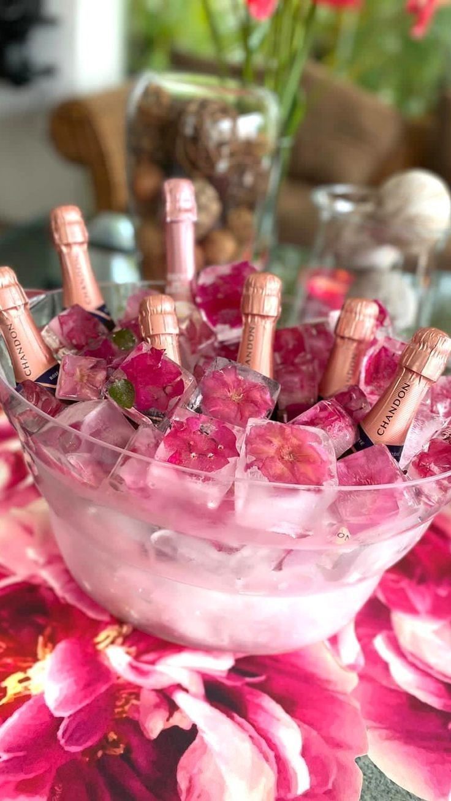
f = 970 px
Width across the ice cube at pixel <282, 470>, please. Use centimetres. 5.7 centimetres.
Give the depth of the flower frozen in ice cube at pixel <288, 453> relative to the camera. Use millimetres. 559 millimetres.
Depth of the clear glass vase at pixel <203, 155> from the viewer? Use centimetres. 109.4 centimetres.
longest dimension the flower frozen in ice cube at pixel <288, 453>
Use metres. 0.054 metres.
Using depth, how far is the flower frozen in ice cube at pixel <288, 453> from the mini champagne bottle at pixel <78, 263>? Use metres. 0.229 metres.
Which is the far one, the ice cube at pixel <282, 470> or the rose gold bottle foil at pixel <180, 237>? The rose gold bottle foil.
